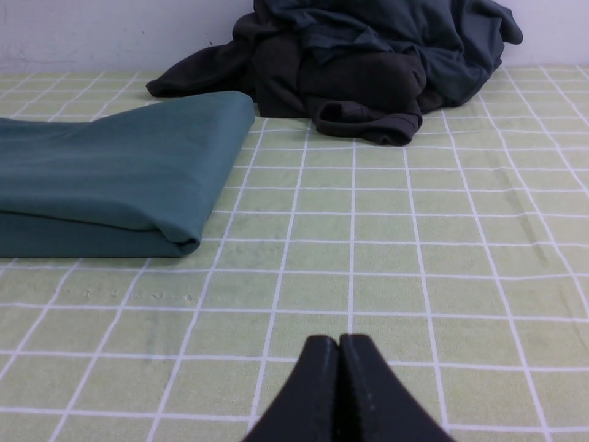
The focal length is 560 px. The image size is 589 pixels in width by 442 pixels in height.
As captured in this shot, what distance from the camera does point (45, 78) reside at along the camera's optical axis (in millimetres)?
767

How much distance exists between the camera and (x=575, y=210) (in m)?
0.437

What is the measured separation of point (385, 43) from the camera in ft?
1.899

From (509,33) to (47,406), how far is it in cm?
62.9

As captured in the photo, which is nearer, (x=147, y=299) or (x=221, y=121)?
(x=147, y=299)

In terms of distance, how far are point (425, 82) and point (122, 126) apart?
309 millimetres

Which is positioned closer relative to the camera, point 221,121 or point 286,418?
point 286,418

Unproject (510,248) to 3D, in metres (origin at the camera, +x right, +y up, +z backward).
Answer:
(0.158, -0.020, -0.402)

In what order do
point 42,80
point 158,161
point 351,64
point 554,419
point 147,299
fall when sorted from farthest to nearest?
point 42,80 → point 351,64 → point 158,161 → point 147,299 → point 554,419

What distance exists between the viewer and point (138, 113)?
0.568 m

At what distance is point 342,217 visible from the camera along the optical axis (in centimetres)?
44.9

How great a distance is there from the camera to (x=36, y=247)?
16.43 inches

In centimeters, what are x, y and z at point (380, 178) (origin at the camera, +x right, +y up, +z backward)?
(7.7, 3.8, -49.9)

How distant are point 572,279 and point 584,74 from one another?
43.4 cm

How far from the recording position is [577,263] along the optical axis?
38.1 centimetres

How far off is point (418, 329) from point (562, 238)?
0.150m

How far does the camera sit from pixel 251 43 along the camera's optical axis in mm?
620

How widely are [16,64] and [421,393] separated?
736 mm

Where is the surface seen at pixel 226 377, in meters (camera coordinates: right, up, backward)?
(-0.039, -0.088, -0.316)

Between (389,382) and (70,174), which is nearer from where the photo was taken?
(389,382)

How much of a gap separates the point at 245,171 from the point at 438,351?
0.888 ft

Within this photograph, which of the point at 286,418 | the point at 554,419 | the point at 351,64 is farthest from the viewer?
the point at 351,64

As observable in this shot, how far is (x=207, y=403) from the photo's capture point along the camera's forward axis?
0.301 metres
